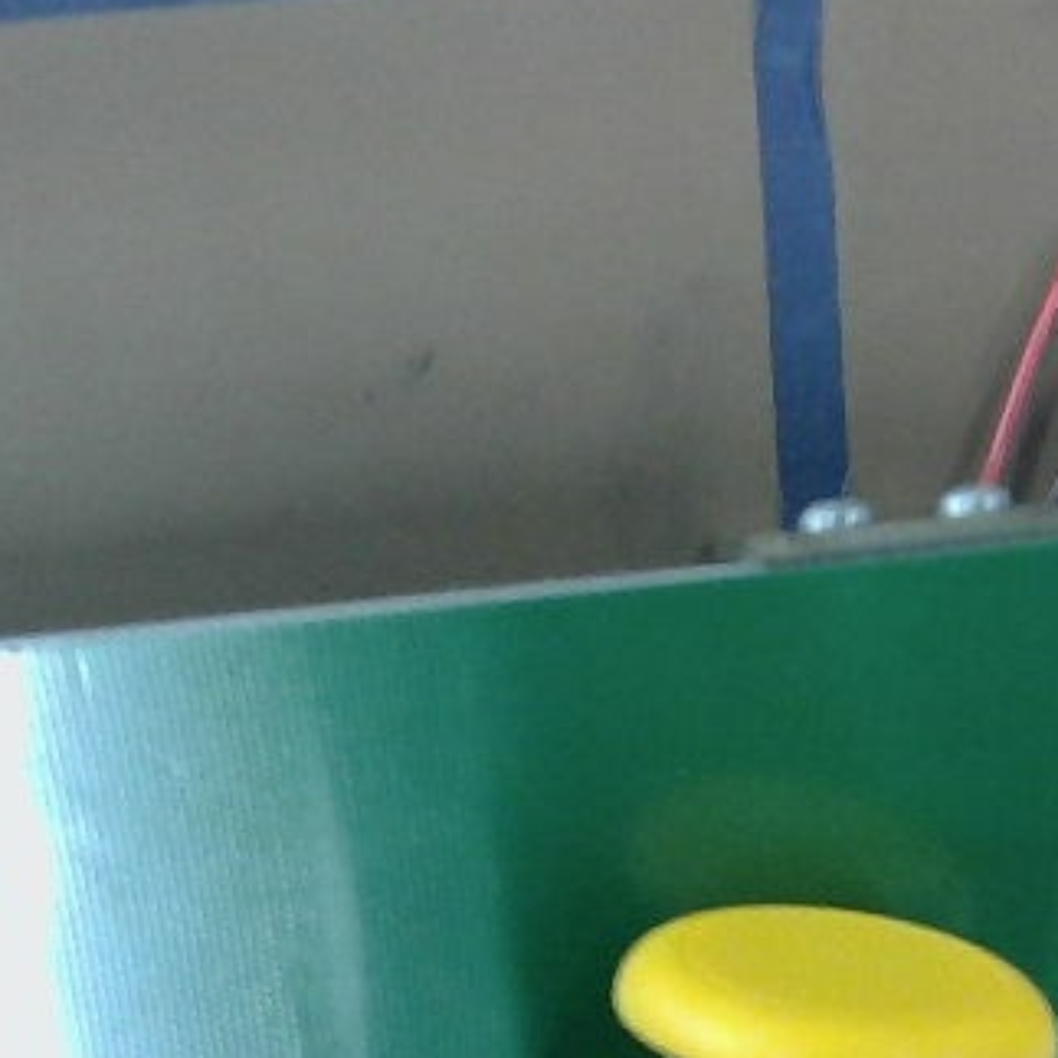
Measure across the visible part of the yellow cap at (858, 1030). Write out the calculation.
Physical size: about 3.9 cm
Edges: (630, 1030), (1056, 1030)
Size in pixels = 1056 - 630 = 426 px
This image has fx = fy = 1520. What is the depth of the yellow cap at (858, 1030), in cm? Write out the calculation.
Distance from the camera = focal length * physical size / size in pixels = 1520 * 3.9 / 426 = 13.9 cm
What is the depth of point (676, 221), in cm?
21.8
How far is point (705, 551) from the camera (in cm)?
22.3
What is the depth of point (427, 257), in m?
0.22
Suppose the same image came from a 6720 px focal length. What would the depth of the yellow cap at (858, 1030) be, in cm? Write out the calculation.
Distance from the camera = focal length * physical size / size in pixels = 6720 * 3.9 / 426 = 61.5 cm
